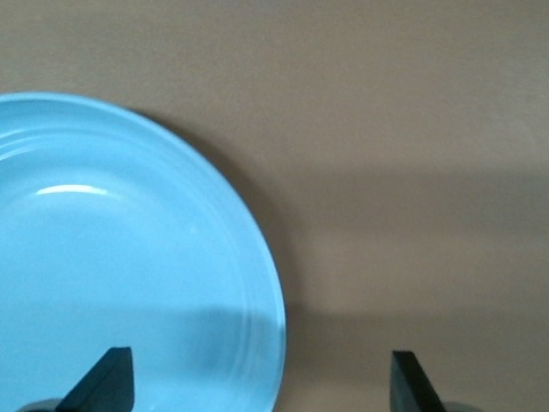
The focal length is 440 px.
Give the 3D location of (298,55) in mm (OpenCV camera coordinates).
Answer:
(11, -67, 194)

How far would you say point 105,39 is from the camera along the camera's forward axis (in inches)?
7.82

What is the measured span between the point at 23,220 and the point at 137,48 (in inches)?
3.70

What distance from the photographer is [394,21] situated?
189 millimetres

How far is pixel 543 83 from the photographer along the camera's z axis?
0.619ft

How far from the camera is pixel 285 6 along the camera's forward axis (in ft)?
0.628

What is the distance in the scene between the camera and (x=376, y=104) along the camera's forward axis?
195 mm

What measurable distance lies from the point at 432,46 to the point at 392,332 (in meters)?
0.133

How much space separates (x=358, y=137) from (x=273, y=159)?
40 millimetres

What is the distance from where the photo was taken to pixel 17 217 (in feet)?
0.673

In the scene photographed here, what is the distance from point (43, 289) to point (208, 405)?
94mm

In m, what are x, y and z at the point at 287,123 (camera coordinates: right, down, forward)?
(0.006, -0.037, 0.199)

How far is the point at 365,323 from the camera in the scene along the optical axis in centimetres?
21.0

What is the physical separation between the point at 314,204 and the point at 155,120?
82 millimetres

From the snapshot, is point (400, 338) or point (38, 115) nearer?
point (38, 115)

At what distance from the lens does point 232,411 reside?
20.7cm

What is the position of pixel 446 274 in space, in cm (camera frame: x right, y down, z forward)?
(8.1, 3.2, 20.4)

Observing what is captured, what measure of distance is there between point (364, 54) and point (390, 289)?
0.355ft

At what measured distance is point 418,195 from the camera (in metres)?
0.199
